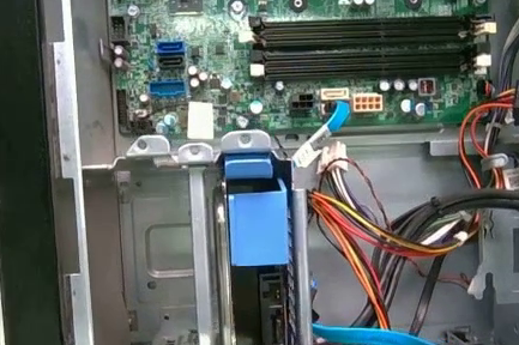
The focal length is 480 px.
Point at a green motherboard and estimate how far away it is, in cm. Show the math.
Position in the image: (258, 10)
Edge pixels: (110, 19), (474, 19)
Apparent size = 474 − 110 = 364 px
Actual size ≈ 23.1 cm
Depth = focal length × actual size ÷ apparent size = 480 × 23.1 ÷ 364 = 30.5 cm
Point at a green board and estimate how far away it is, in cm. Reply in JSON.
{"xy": [210, 32], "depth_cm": 30.8}
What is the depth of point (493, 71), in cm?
31.8
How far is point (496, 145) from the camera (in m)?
0.30
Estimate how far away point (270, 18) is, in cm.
30.9
